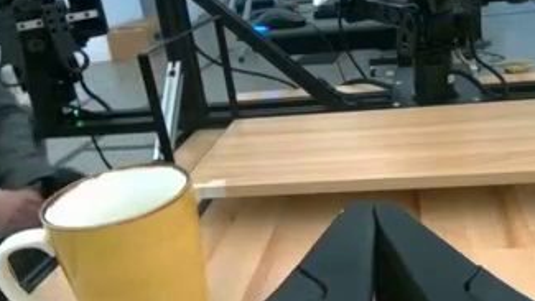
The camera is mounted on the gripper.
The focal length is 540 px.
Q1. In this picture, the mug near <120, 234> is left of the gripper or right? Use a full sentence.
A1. The mug near <120, 234> lies to the gripper's left.

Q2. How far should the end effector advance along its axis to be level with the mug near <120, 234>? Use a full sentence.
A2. Counting only the direction the gripper points, the mug near <120, 234> is ahead of the jaw tips by 17.6 centimeters.

